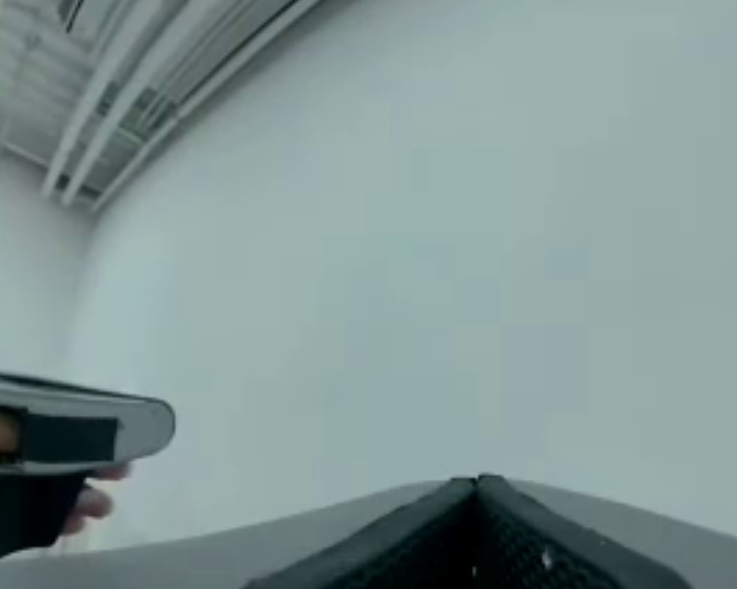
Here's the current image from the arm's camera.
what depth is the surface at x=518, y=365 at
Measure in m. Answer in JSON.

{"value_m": 0.499}

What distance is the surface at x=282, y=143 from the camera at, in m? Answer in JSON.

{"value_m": 1.177}

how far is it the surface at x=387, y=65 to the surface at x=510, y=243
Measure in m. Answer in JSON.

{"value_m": 0.641}

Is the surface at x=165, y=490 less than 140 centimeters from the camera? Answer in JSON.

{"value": true}

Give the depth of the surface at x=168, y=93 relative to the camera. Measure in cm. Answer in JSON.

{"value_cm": 193.0}

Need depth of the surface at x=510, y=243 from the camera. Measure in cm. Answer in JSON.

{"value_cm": 56.4}

